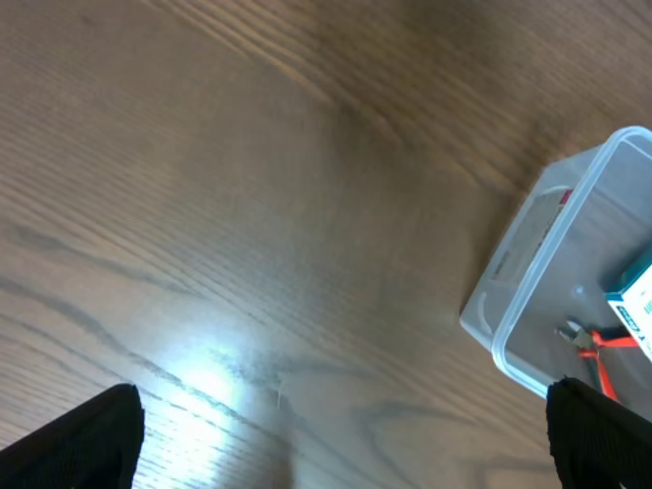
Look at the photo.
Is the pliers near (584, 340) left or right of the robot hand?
right
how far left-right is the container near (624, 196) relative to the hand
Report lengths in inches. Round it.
right 9 inches
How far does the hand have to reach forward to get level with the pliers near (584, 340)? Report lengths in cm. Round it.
24 centimetres
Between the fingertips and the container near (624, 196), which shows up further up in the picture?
the container near (624, 196)
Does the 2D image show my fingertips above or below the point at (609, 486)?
above
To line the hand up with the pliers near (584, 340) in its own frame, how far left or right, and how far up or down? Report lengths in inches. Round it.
right 8 inches, then down 7 inches
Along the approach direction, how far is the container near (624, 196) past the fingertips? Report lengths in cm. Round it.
30 centimetres
